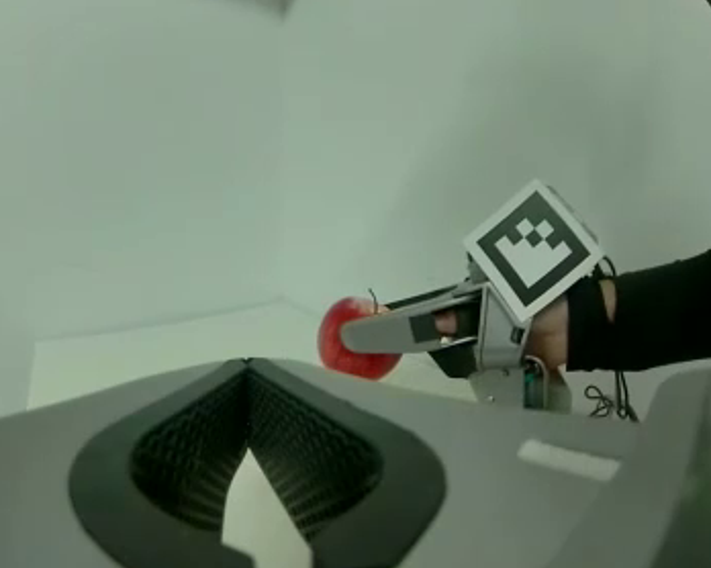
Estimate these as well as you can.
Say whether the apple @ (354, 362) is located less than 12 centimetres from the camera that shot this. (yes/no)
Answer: no
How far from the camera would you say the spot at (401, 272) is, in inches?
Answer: 24.7 inches.
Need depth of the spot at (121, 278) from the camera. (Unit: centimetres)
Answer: It's 48.9 centimetres away.
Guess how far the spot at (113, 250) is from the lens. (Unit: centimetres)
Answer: That's 46.3 centimetres.
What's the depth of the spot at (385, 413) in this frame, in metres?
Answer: Depth: 0.086 metres.
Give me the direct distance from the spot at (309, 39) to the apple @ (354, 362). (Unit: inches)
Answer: Roughly 29.9 inches in a straight line.
